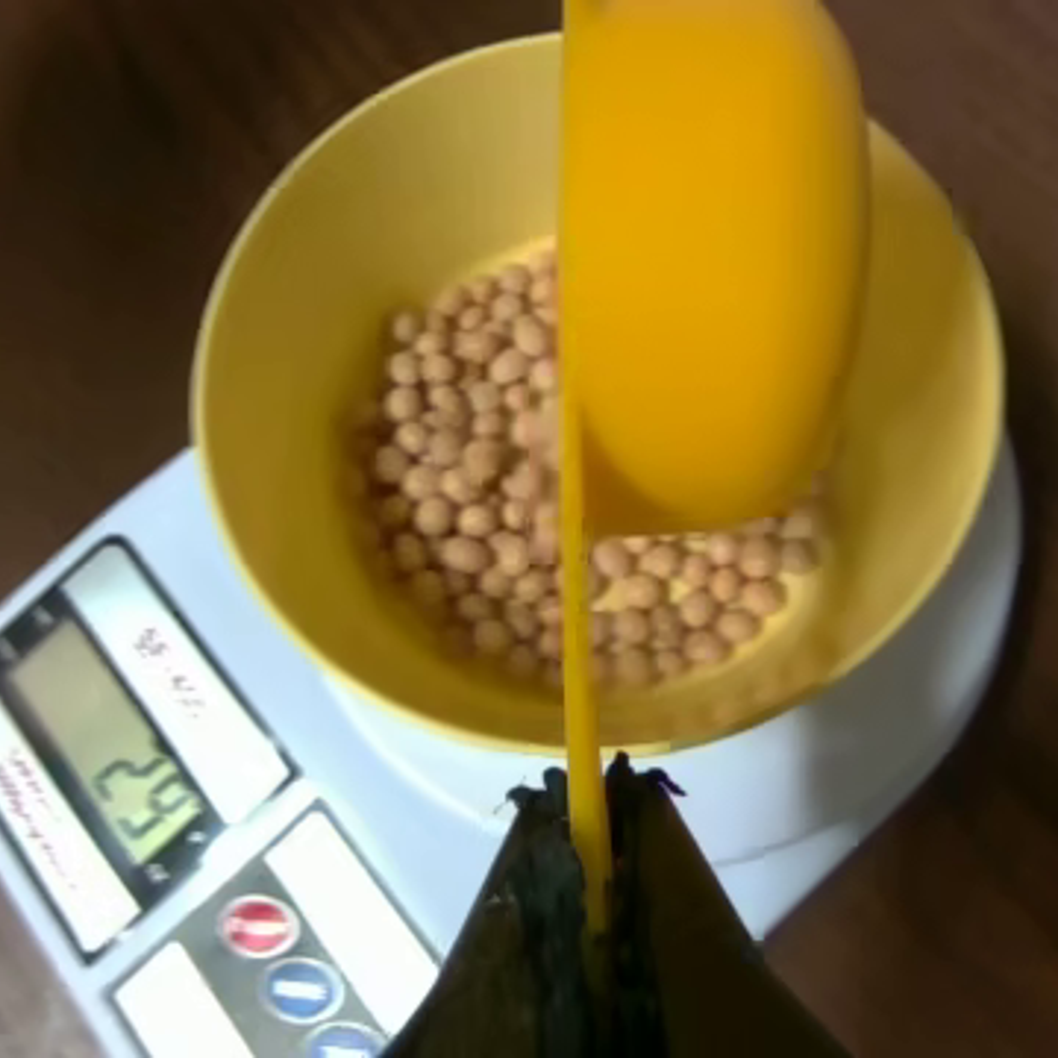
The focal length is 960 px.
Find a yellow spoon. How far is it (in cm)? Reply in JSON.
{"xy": [715, 163], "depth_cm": 9.3}
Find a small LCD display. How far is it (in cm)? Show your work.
Pixel: (136, 783)
Edges: (68, 767), (143, 715)
Size in the image = √((143 - 68)² + (767 - 715)²) = 91 px
Physical size ≈ 1.9 cm
Distance = focal length · physical size / size in the image = 960 · 1.9 / 91 = 20.0 cm
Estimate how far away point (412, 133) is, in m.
0.165
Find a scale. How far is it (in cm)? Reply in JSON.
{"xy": [239, 836], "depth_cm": 18.5}
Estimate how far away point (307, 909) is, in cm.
18.0
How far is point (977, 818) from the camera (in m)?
0.198
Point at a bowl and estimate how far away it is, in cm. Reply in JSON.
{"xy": [409, 201], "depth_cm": 17.3}
